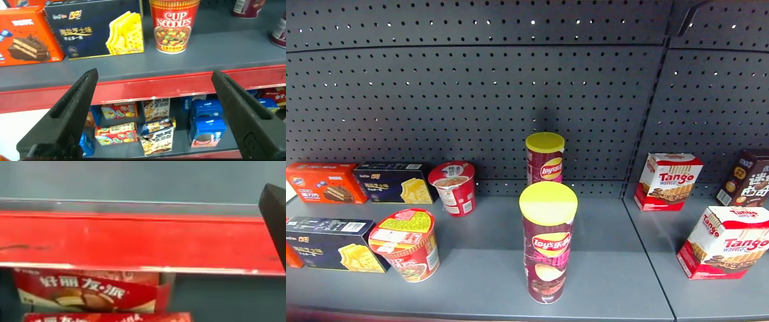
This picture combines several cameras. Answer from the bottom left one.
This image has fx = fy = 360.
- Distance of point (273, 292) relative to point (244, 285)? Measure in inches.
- It's about 2.0 inches.
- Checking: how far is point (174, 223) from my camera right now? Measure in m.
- Looks like 0.246 meters.
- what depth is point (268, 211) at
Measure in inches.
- Estimated at 5.0 inches.
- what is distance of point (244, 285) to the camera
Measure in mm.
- Somewhere near 711 millimeters.
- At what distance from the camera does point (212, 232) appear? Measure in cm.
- I'd say 25.0 centimeters.
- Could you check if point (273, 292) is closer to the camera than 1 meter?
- Yep
